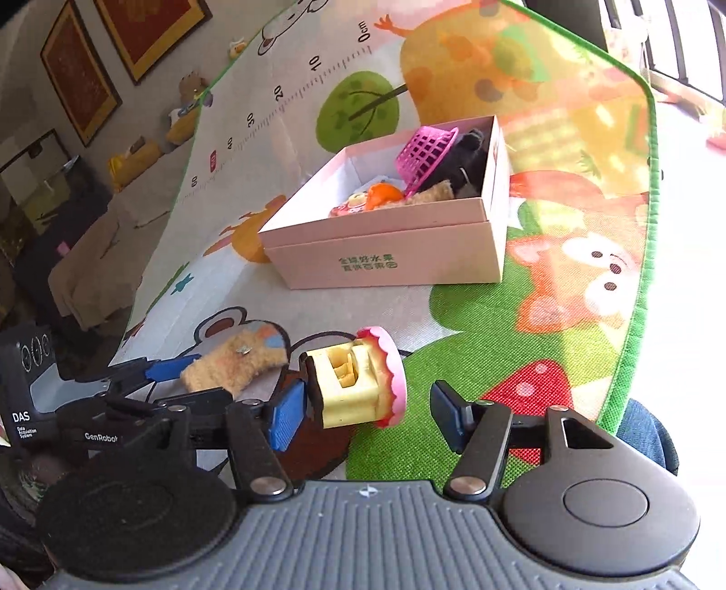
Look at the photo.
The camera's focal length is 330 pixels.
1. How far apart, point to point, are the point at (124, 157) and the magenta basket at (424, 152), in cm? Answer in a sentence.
The straight-line distance between the point at (124, 157) and the magenta basket at (424, 152) is 219.2 centimetres.
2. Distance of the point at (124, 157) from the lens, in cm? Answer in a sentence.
The point at (124, 157) lies at roughly 156.2 centimetres from the camera.
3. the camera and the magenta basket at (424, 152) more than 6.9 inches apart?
yes
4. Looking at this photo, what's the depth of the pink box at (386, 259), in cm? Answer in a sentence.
Measured from the camera, the pink box at (386, 259) is 24.9 centimetres away.
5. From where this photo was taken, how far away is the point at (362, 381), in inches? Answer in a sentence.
Relative to the camera, the point at (362, 381) sits at a depth of 5.4 inches.
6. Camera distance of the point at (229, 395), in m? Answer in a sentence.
In this image, the depth of the point at (229, 395) is roughly 0.205 metres.
